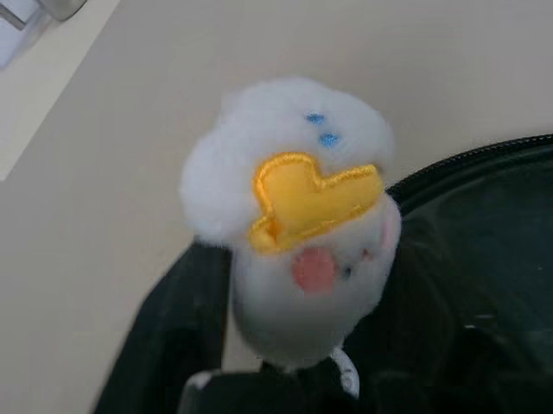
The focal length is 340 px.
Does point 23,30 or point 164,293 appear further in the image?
point 23,30

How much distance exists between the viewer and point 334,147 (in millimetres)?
83

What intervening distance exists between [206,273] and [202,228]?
12mm

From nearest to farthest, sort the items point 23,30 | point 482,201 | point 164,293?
point 164,293
point 482,201
point 23,30

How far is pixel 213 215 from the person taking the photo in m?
0.073

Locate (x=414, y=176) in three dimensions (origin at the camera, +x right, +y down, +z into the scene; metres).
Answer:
(0.050, -0.012, 0.121)

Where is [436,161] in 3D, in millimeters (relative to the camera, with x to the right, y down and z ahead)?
(60, -18, 125)

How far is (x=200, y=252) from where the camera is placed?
0.074 meters

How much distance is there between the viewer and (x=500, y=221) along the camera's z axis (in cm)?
11.1

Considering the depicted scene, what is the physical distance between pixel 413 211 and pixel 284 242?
2.62 inches

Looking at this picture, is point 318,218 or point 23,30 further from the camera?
point 23,30

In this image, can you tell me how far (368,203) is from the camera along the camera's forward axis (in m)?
0.072

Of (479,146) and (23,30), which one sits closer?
(479,146)

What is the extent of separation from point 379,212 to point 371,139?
3.6 centimetres

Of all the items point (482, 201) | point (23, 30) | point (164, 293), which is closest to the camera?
point (164, 293)

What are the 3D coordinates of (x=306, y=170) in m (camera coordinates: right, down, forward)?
(0.006, -0.008, 0.068)

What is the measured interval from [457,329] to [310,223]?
33mm

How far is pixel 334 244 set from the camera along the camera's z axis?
7.0cm

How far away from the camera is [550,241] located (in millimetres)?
102

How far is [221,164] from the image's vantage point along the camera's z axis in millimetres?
72

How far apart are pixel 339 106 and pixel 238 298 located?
61 mm

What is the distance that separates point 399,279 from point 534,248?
5.8 centimetres

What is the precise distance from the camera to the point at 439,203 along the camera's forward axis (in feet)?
0.389
